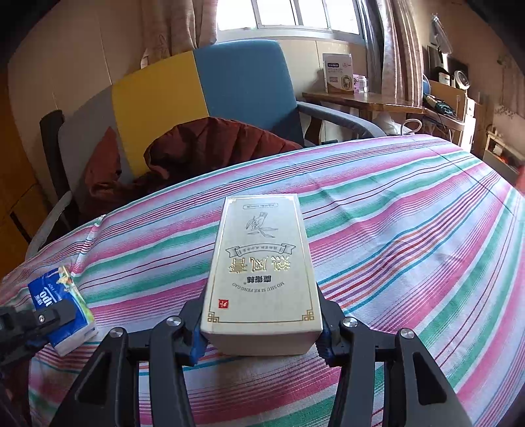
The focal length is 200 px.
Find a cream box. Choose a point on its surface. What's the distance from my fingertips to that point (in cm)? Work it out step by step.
Where the fingertips would meet: at (262, 285), depth ≈ 12.9 cm
Cream box: at (261, 307), depth ≈ 8.3 cm
Forward = object depth - fingertip depth = 8.3 - 12.9 = -4.6 cm
Right of the fingertips ≈ -0.1 cm
Down from the fingertips ≈ -0.3 cm
Total distance = √(forward² + right² + down²) = √((-4.6)² + (-0.1)² + (-0.3)²) = 4.6 cm
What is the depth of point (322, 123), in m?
1.080
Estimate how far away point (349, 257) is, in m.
0.154
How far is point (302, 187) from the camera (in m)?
0.238
